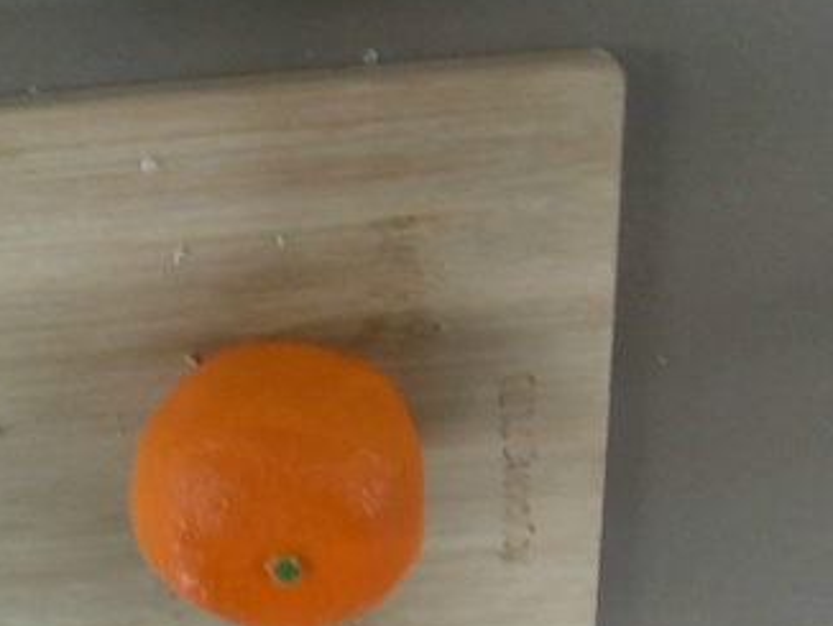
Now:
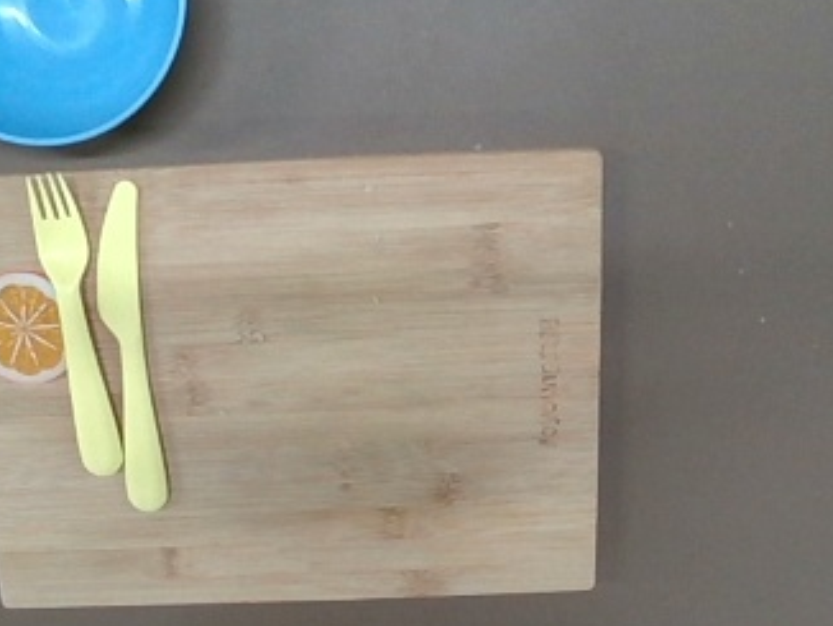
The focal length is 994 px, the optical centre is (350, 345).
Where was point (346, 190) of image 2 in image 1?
[104, 167]
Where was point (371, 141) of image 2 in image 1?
[151, 56]
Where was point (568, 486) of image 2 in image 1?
[548, 613]
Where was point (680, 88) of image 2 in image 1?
out of view
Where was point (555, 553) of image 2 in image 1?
out of view
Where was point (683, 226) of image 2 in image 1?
[774, 190]
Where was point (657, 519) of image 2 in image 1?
out of view
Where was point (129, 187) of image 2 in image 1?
out of view
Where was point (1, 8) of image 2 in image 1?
out of view
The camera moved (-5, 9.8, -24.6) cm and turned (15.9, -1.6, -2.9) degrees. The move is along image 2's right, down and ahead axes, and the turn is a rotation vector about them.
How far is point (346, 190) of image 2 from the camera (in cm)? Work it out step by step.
Same point in image 1: (104, 167)
Lens distortion: small
With the camera's turn undone = (104, 167) rotated by (-15.9, 1.6, 2.9) degrees = (138, 434)
Shift in y = 434 - 190 = 244 px
Pixels from centre = 434 - 345 = 89 px
Depth = (focal length * move down - pixels from centre * move ahead) / shift = (994 * 9.8 - 89 * (-24.6)) / 244 = (9741.2 - (-2189.4)) / 244 = 11930.6 / 244 = 48.9 cm
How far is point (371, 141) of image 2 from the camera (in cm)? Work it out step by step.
Same point in image 1: (151, 56)
Lens distortion: small
With the camera's turn undone = (151, 56) rotated by (-15.9, 1.6, 2.9) degrees = (195, 332)
Shift in y = 332 - 141 = 191 px
Pixels from centre = 332 - 345 = -13 px
Depth = (focal length * move down - pixels from centre * move ahead) / shift = (994 * 9.8 - (-13) * (-24.6)) / 191 = (9741.2 - 319.8) / 191 = 9421.4 / 191 = 49.3 cm
